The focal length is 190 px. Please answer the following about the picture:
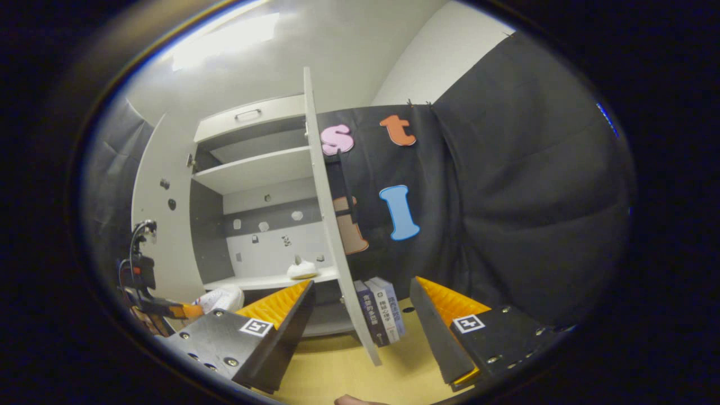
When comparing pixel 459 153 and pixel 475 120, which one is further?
pixel 459 153

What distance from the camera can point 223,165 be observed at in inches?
19.73

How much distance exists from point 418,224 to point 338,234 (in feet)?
2.508

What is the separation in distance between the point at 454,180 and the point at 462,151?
8.11 inches

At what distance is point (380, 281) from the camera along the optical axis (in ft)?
1.931

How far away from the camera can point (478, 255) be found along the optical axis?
85.1 centimetres

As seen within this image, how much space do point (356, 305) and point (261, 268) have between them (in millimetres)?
634

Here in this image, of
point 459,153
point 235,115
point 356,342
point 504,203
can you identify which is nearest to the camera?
point 356,342

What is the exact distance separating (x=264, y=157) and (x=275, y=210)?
0.300m

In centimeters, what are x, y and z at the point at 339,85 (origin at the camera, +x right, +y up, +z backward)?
(-29.7, 184.2, -189.2)

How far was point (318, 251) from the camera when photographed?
2.415 feet

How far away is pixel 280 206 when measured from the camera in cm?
75.1

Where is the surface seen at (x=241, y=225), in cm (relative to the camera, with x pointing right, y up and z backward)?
(-54.4, -9.4, -68.5)

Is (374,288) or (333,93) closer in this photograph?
(374,288)

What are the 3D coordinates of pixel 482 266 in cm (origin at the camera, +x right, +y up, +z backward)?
(70.2, -39.5, -82.4)

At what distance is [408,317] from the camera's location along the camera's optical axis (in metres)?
0.608

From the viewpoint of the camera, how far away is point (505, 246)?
2.177 ft

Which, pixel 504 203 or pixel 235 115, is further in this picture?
pixel 504 203

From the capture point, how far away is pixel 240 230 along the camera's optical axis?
2.220ft

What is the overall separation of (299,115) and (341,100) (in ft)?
7.048

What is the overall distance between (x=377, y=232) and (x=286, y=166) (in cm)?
55.8

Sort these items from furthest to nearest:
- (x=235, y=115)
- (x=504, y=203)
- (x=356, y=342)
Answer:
(x=504, y=203) > (x=235, y=115) > (x=356, y=342)

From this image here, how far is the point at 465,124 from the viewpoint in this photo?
82.6 cm
